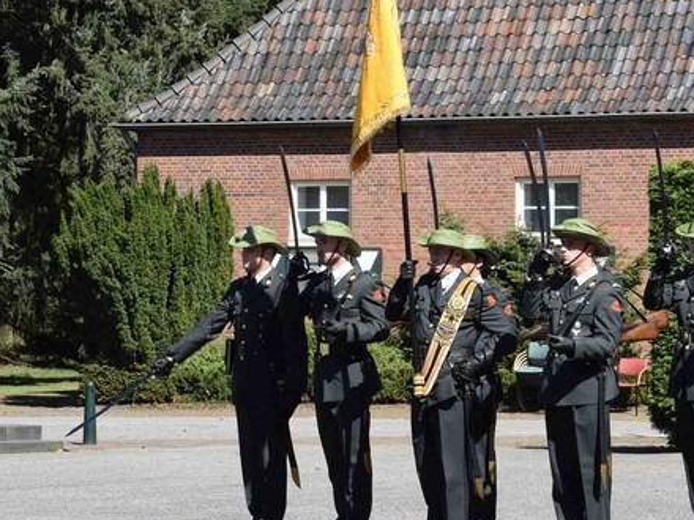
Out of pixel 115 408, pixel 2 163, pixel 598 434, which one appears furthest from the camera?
pixel 2 163

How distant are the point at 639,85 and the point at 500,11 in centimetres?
273

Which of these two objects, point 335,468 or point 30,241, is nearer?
point 335,468

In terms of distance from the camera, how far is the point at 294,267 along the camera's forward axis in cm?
1317

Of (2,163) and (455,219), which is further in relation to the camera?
(2,163)

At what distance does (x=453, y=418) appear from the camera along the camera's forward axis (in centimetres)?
1275

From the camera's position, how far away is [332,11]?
3476 cm

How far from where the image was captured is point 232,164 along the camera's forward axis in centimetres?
3429

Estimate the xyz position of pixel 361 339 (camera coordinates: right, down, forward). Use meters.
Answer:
(0.08, 0.45, 12.56)

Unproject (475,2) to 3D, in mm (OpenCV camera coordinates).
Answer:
(1968, -3952, 34055)

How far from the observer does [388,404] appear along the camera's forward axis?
3069 cm

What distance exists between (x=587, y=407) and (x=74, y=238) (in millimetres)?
19600

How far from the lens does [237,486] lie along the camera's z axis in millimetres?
17841

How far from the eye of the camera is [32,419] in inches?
1129

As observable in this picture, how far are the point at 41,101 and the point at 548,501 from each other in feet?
85.5

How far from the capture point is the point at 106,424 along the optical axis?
26.9m

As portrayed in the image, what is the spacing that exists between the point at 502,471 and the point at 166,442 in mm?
5855

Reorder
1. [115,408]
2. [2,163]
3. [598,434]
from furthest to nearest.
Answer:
[2,163] > [115,408] > [598,434]

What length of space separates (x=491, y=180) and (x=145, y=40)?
11964 millimetres

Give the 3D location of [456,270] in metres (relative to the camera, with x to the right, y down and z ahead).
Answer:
(0.64, 0.06, 12.94)

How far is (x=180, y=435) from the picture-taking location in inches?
988

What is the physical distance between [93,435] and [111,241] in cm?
764

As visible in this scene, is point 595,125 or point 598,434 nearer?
point 598,434
